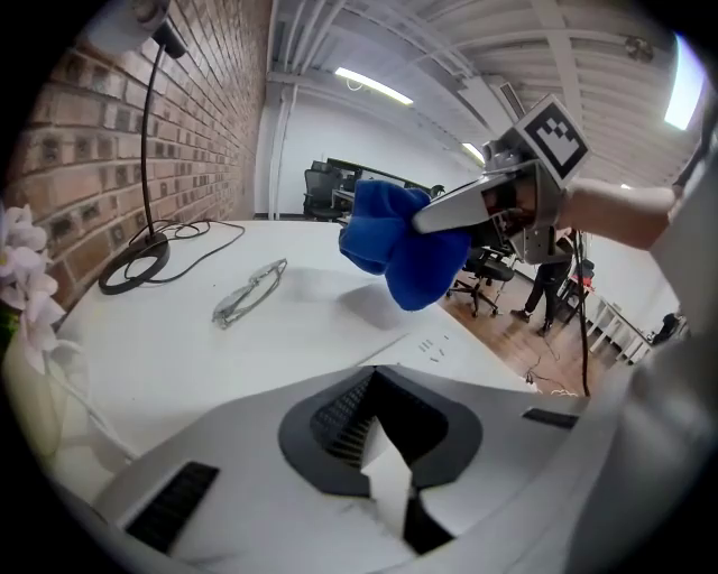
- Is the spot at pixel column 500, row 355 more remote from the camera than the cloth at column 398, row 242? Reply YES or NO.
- YES
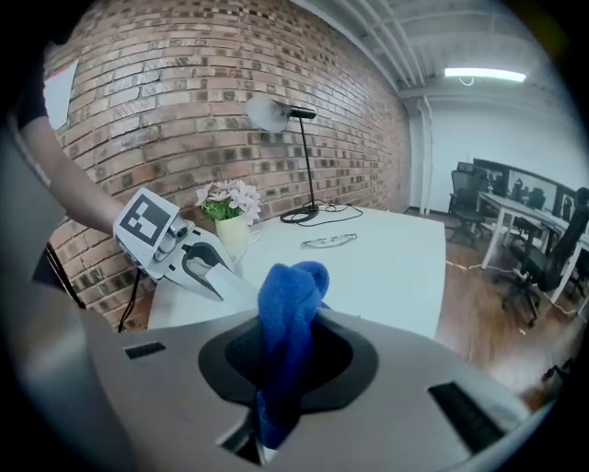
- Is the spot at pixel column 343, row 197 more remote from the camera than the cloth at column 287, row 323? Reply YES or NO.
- YES
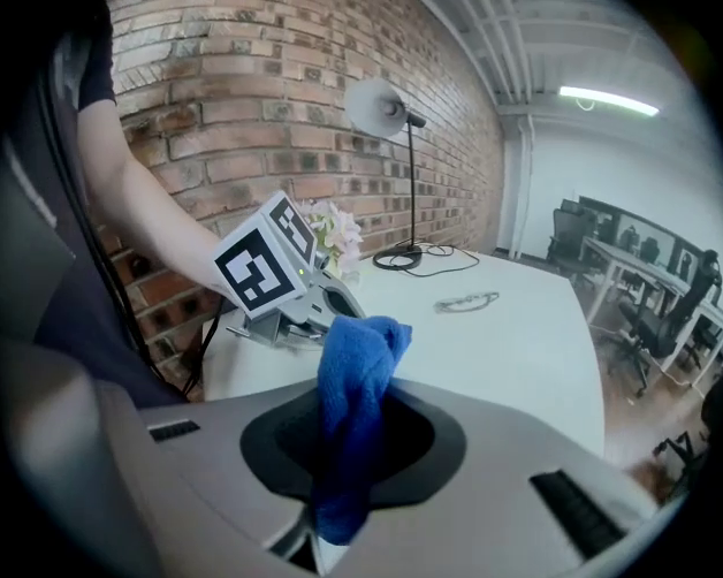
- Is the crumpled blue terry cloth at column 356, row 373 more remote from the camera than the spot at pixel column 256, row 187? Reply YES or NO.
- NO
